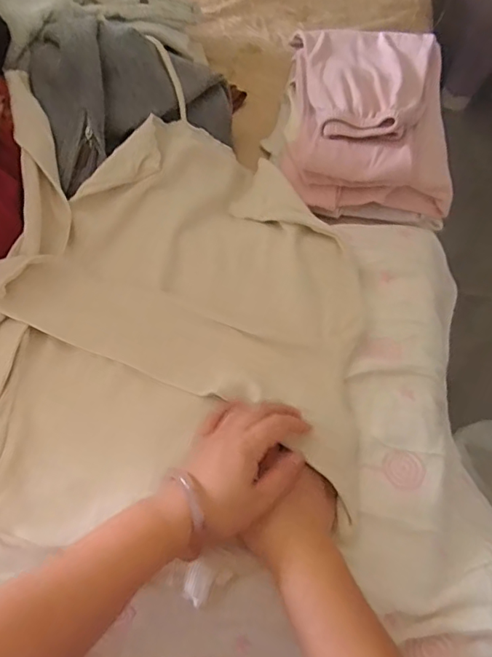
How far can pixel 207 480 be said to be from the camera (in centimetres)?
39.0

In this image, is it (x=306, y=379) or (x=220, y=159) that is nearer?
(x=306, y=379)

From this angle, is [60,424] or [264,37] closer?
[60,424]

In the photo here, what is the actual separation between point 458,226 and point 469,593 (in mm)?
1054

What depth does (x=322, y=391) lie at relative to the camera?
1.640ft

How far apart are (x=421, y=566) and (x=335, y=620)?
0.111 meters

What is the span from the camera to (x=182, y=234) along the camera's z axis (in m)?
0.606

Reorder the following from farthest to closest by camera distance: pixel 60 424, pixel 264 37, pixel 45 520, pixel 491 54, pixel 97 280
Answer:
pixel 491 54, pixel 264 37, pixel 97 280, pixel 60 424, pixel 45 520

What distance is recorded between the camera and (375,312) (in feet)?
1.830

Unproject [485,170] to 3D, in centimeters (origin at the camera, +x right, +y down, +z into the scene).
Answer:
(61.1, -40.4, 129.8)

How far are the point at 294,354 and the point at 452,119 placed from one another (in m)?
1.219

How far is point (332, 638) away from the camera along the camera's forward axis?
1.110 feet

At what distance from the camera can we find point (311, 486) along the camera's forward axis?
1.400 ft

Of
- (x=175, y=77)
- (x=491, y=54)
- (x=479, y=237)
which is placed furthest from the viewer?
(x=491, y=54)

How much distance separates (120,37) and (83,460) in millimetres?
513

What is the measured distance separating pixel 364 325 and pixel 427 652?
0.976 ft

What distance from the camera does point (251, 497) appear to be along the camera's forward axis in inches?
15.47

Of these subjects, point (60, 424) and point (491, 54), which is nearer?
point (60, 424)

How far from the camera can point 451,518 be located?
45.5 centimetres

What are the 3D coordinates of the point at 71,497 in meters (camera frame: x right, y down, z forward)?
(-0.150, 0.145, 0.436)

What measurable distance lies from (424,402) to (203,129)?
441 millimetres

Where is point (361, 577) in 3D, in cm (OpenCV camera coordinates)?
(9.5, 20.6, 41.9)

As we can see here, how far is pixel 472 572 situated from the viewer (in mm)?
416
